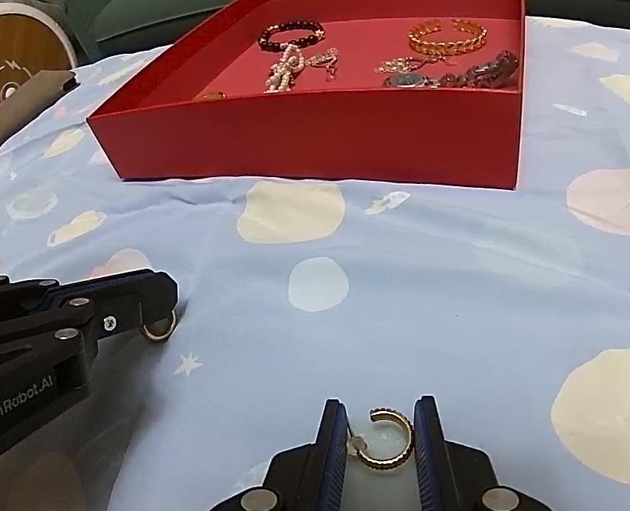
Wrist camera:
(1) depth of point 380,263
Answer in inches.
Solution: 7.1 inches.
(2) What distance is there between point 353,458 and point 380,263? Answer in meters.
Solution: 0.078 meters.
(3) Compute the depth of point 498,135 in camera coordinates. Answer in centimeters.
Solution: 17.2 centimeters.
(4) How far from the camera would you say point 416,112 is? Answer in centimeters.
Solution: 17.9 centimeters.
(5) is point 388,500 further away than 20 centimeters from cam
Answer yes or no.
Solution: No.
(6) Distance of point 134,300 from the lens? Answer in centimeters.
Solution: 16.0 centimeters.
